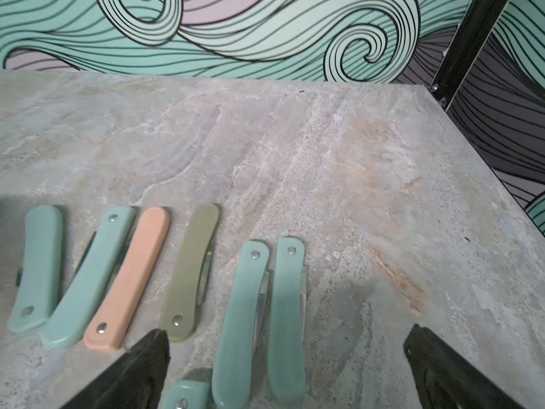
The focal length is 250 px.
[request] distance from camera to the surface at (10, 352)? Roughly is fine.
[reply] ~15cm.
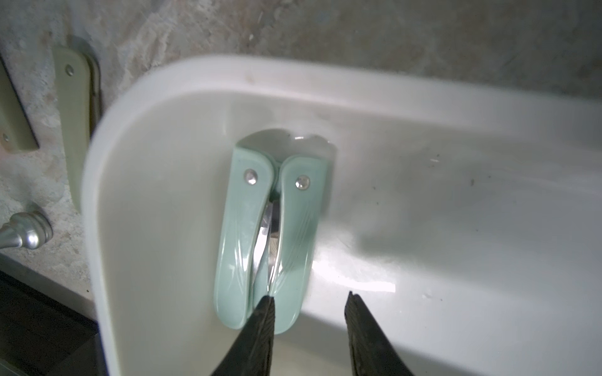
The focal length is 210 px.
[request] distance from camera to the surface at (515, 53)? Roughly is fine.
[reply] ~8cm.
